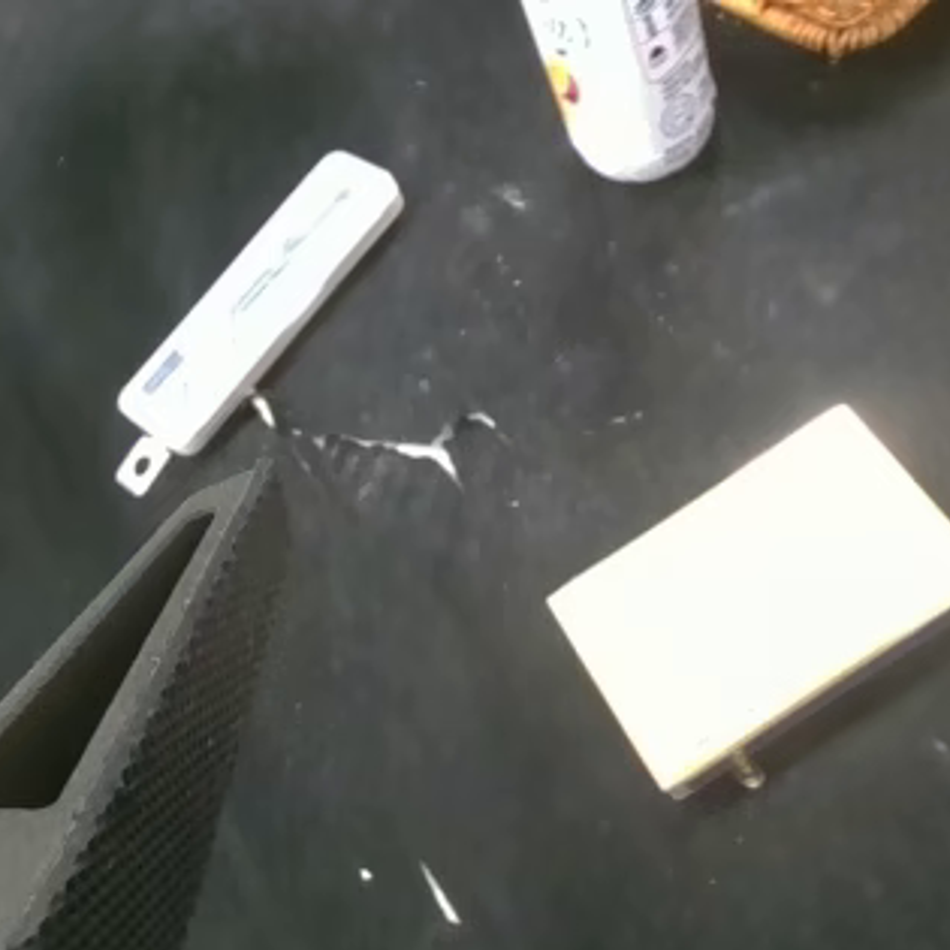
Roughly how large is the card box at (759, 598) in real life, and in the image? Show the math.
Physical size ≈ 9.6 cm
Endpoints: (608, 700), (921, 490)
Apparent size = √((921 − 608)² + (700 − 490)²) = 377 px
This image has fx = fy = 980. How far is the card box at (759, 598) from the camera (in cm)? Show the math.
Depth = focal length × physical size / apparent size = 980 × 9.6 / 377 = 25.0 cm
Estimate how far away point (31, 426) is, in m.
0.376
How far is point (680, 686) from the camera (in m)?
0.248
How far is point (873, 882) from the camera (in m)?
0.234
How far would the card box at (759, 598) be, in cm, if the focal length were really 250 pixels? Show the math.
Depth = focal length × physical size / apparent size = 250 × 9.6 / 377 = 6.4 cm
